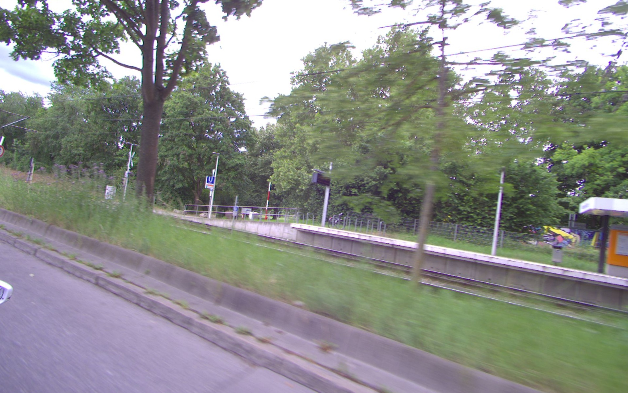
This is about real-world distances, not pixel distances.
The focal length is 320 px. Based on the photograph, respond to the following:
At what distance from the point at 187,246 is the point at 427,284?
25.8 feet

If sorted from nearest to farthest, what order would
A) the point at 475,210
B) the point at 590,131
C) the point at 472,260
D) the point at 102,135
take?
the point at 590,131 < the point at 472,260 < the point at 475,210 < the point at 102,135

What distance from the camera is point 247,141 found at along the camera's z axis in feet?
123

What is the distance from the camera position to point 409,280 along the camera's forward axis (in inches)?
414

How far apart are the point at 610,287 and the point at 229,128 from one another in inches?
1274

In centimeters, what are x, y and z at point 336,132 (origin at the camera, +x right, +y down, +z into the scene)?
(36, -121, 562)

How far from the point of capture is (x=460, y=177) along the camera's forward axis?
19951mm

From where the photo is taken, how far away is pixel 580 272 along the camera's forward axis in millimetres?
11935

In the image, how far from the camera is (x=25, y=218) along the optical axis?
23.4ft

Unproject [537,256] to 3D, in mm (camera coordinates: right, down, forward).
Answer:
(10848, 2426, 15776)

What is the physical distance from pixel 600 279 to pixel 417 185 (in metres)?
12.2

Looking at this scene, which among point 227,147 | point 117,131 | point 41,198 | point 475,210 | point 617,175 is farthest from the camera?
point 117,131

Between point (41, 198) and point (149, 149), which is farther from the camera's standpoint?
point (149, 149)

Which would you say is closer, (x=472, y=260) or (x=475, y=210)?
(x=472, y=260)

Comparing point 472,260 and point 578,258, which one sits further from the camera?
point 578,258

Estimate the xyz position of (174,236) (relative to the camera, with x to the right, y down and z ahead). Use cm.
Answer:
(-234, 51, 535)

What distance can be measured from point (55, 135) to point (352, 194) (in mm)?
38523

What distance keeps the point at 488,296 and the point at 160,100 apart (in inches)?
465

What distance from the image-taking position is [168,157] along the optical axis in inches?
1287

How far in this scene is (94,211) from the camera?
21.7 ft

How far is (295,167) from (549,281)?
69.3ft

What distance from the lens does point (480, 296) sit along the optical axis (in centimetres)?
1054

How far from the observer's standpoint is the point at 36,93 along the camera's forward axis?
2021 inches
